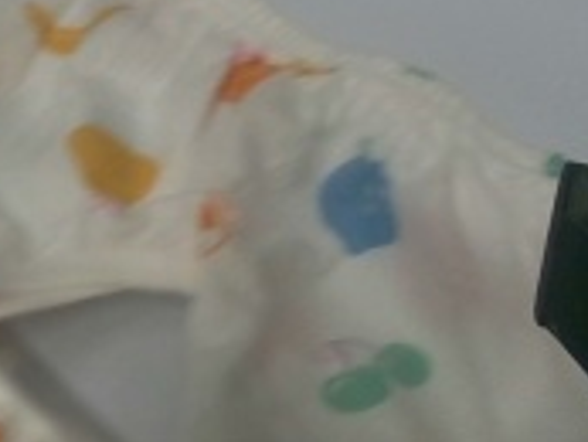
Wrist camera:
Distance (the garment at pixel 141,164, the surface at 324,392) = 0.082 metres
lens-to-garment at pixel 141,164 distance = 0.214 metres
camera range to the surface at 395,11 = 0.259 metres
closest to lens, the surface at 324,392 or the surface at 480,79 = the surface at 324,392
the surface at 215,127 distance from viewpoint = 0.217 metres
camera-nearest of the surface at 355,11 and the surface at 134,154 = the surface at 134,154
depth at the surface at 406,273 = 0.206 metres
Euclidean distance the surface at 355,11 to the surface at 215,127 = 0.075 metres
